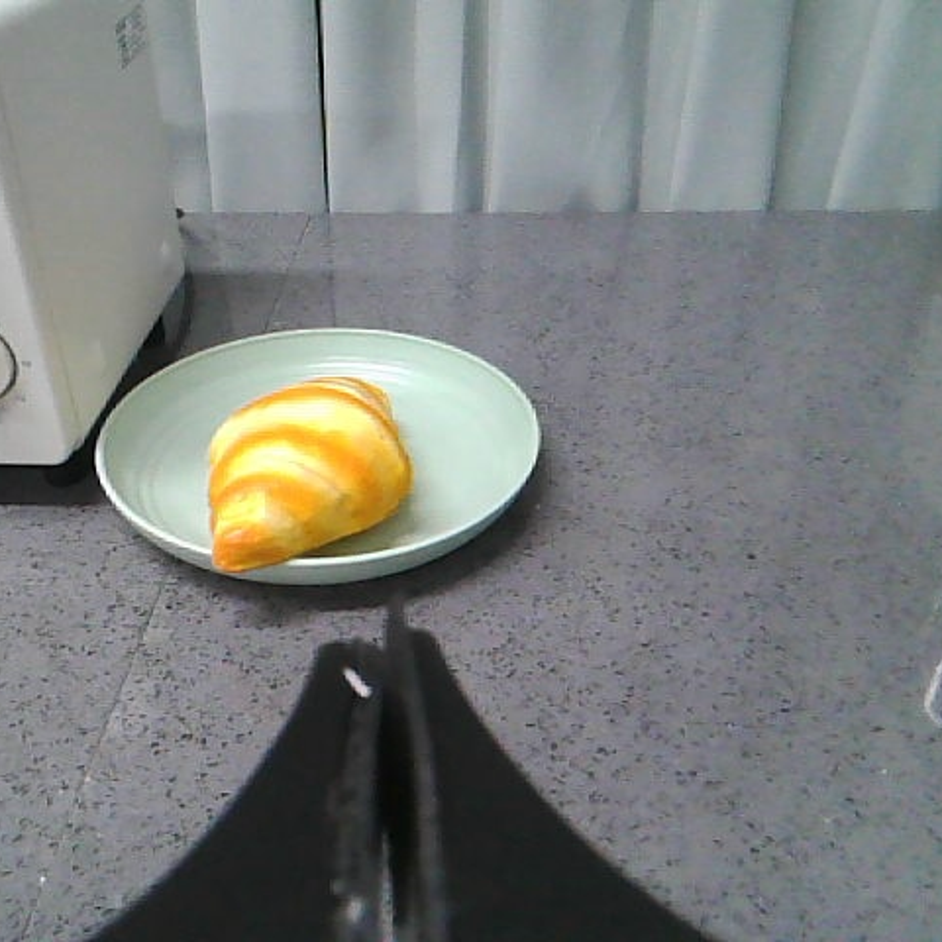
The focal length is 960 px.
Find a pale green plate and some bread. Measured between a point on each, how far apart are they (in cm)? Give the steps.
Pale green plate: pixel (475, 420), depth: about 46.1 cm
Bread: pixel (309, 470), depth: about 35.7 cm
Difference across the image: about 7.7 cm
Depth difference = 46.1 - 35.7 = 10.4 cm
Distance = sqrt(difference across the image^2 + depth difference^2) = sqrt(7.7^2 + 10.4^2) = 12.9 cm
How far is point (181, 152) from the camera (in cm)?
73.6
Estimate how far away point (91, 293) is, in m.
0.42
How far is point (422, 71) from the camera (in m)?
0.69
